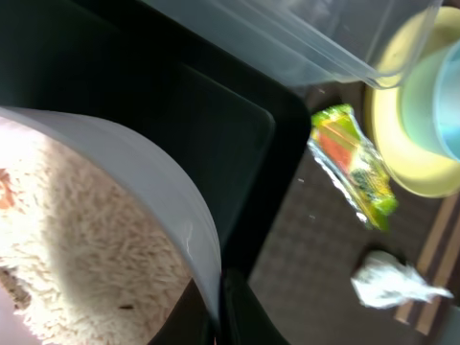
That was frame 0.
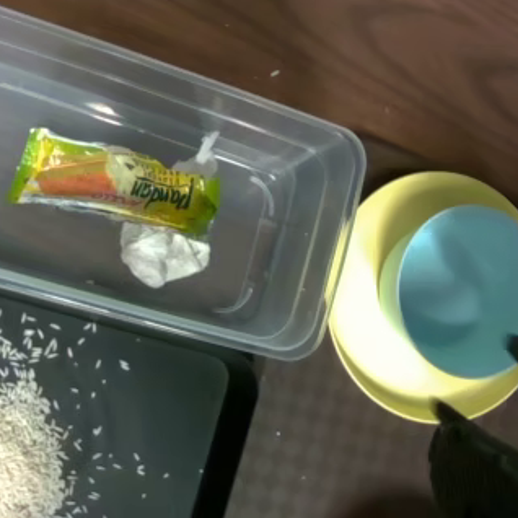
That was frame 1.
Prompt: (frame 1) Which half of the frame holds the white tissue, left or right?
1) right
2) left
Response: 2) left

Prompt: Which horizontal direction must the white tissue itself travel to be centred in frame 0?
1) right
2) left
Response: 2) left

